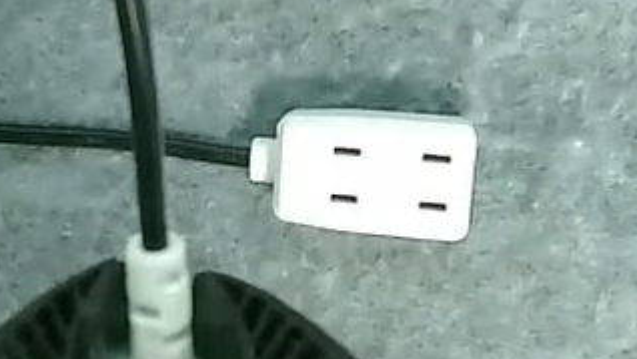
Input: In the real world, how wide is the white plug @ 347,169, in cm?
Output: The estimated width of the white plug @ 347,169 is 3.1 centimeters.
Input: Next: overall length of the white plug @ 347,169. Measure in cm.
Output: The overall length of the white plug @ 347,169 works out to 5.7 centimeters.
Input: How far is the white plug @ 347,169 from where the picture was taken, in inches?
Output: In this image, the depth of the white plug @ 347,169 is roughly 8.9 inches.
